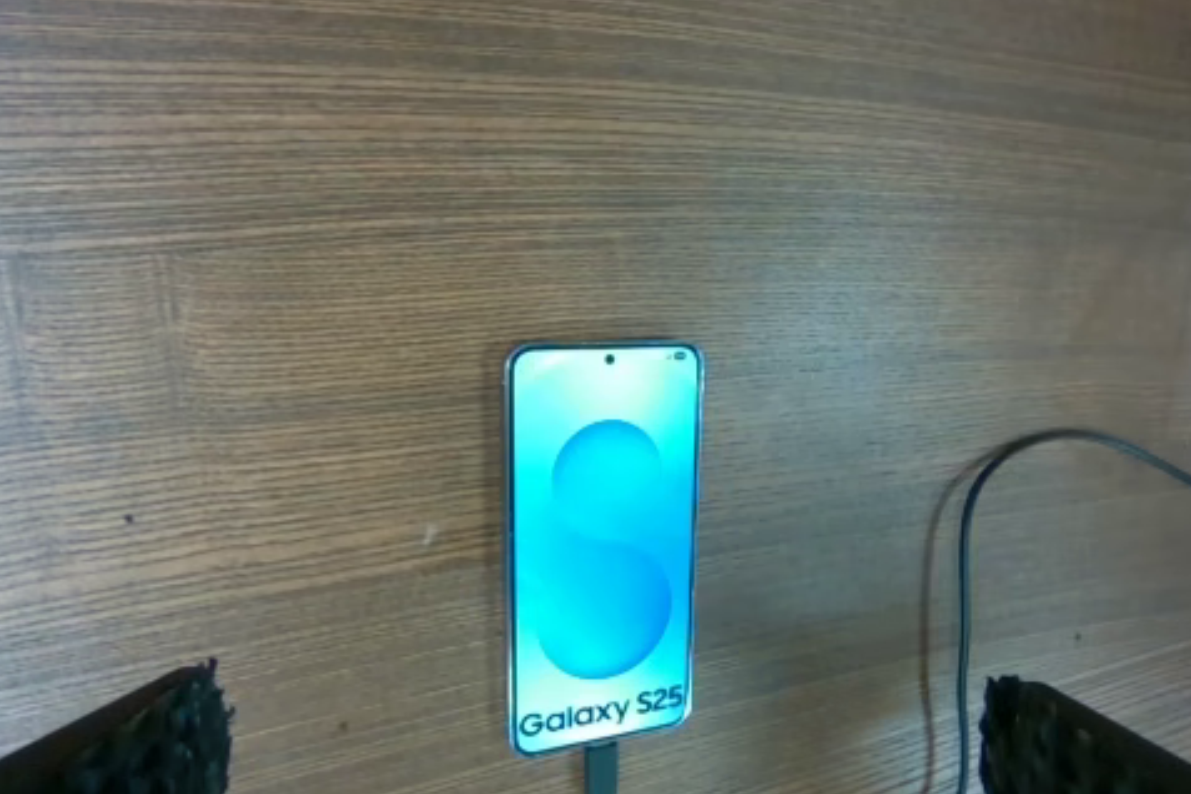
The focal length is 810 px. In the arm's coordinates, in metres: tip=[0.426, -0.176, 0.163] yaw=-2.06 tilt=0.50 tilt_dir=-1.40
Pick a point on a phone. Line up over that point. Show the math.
Phone: at (605, 400)
Going straight down, the gripper lands at: (395, 454)
Gap right in the image ≈ 0.069 m
Gap up in the image ≈ 0.015 m
Image right, in the arm's axes = (cos(yaw), sin(yaw)) = (cos(-2.06), sin(-2.06)) = (-0.470, -0.883)
Image up, in the arm's axes = (-sin(yaw), cos(yaw)) = (0.883, -0.470)
Move = gap right * image right + gap up * image up = 0.069 * (-0.470, -0.883) + 0.015 * (0.883, -0.470) = (-0.019, -0.068) m
Target = tip + move = (0.426, -0.176) + (-0.019, -0.068) = (0.407, -0.244) m
Length of the move = sqrt((-0.019)^2 + (-0.068)^2) = 0.071 m
Lined up before moving (within 0.02 m)? 0.071 >= 0.02, so no
